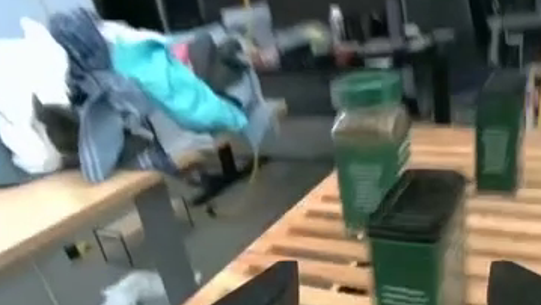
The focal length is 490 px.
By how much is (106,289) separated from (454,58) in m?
1.874

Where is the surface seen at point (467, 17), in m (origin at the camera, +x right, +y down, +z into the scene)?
(1.130, -0.773, 2.746)

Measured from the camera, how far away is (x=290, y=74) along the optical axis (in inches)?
86.16

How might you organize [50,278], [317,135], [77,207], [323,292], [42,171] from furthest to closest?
[317,135], [50,278], [42,171], [77,207], [323,292]

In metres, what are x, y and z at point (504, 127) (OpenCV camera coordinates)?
(0.165, -0.018, 0.330)

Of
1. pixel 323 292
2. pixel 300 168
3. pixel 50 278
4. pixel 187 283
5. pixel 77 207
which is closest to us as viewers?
pixel 323 292

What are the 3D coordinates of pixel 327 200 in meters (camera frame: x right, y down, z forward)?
(0.048, 0.039, 0.401)

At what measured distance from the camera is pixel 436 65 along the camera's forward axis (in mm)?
1915

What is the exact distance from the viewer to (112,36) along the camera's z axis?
4.322 ft

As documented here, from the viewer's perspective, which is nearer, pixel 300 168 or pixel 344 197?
pixel 344 197

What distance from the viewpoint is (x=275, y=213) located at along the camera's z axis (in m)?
2.593

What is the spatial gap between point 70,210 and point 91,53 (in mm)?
438

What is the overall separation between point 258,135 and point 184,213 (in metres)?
1.514

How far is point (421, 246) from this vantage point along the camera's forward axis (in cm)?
18.3

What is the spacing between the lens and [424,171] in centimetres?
22.5

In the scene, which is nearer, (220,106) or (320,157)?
(220,106)

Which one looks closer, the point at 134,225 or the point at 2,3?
the point at 134,225

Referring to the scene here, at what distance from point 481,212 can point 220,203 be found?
2577 millimetres

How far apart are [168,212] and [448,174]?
1.541 meters

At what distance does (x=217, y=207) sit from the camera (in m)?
2.817

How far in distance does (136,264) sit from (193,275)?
75.3 centimetres

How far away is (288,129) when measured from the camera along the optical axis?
13.321ft

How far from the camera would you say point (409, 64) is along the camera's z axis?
187.7 centimetres
